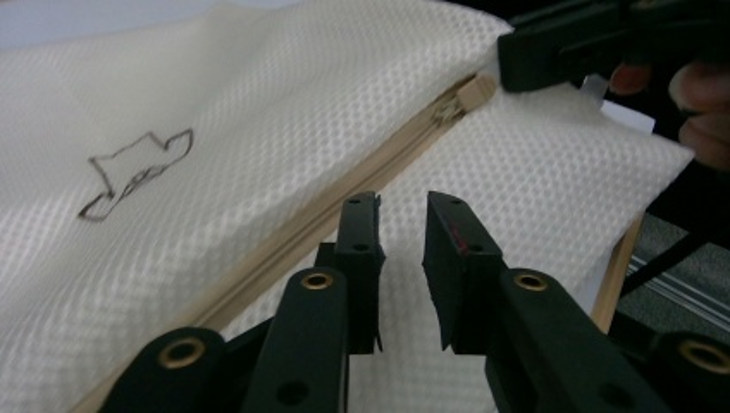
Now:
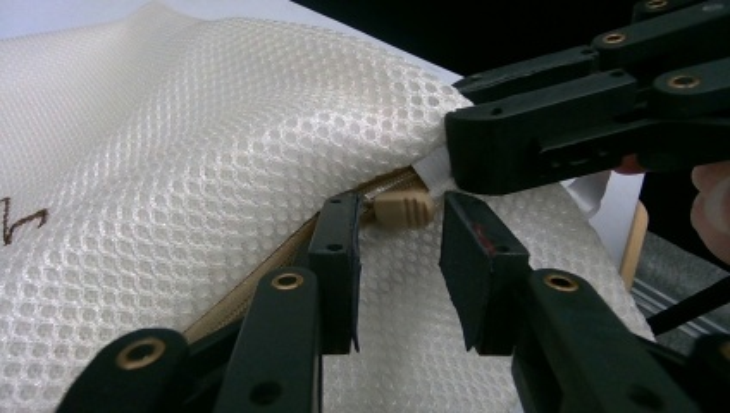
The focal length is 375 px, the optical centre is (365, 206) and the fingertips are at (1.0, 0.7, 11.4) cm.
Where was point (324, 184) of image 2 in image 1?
[409, 101]
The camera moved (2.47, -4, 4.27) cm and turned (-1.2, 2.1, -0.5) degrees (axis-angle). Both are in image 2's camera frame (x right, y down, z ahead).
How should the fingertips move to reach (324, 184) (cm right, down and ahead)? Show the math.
Same point in image 1: (409, 101)
Lens distortion: small
Without the rotation = (409, 101) rotated by (1.2, -2.1, 0.5) degrees = (396, 93)
Shift in y = 93 - 184 = -91 px
Pixels from centre = 93 - 206 = -113 px
Depth = (focal length × move down - pixels from centre × move ahead) / shift = (375 × (-4) - (-113) × 4.27) / (-91) = (-1500 - (-482.51)) / (-91) = -1017.49 / (-91) = 11.2 cm
Right of the camera = (x - centre x) × depth / focal length = (324 - 365) × 11.2 / 375 = -1.2 cm
Down from the camera = (y - centre y) × depth / focal length = (184 - 206) × 11.2 / 375 = -0.7 cm
Offset = (right, down, depth) - fingertips = (-1.2, -0.7, 11.2) - (1.0, 0.7, 11.4) = (-2.2, -1.4, -0.2) cm
Would the fingertips close on that exact spot? maybe
